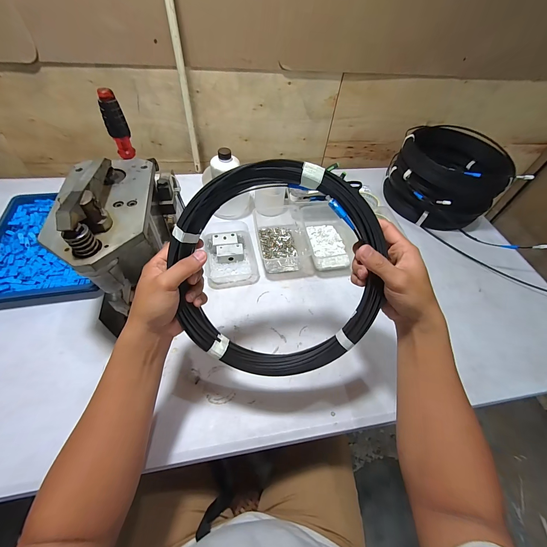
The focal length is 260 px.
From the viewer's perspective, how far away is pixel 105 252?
0.344 m

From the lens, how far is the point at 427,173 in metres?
0.662

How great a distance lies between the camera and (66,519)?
0.850ft

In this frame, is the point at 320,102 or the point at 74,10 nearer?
the point at 74,10

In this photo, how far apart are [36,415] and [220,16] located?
91.5 centimetres

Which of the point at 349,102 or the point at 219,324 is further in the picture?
the point at 349,102

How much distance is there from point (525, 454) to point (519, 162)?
3.921 ft

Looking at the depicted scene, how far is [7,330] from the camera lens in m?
0.492

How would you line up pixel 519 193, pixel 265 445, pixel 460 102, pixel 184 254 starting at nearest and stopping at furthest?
pixel 184 254, pixel 265 445, pixel 460 102, pixel 519 193

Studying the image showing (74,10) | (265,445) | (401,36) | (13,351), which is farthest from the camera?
(401,36)

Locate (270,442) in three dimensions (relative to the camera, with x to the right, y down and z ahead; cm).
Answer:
(-0.5, 27.1, 41.6)

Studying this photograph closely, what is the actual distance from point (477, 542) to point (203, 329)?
0.355 m

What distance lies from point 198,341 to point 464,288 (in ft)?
2.049

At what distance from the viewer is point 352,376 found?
481mm

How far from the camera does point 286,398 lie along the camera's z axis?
45.0 cm

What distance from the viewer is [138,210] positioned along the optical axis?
0.399 meters

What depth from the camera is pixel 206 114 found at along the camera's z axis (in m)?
0.798

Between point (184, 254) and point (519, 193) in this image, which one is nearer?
point (184, 254)

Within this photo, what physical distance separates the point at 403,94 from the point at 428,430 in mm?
974

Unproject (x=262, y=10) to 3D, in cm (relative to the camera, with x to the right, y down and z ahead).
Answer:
(-2.7, -64.4, 63.8)

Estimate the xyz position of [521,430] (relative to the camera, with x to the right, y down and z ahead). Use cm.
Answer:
(98.9, 62.6, 103.7)

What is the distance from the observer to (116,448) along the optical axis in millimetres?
293

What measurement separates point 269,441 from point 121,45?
0.936 meters
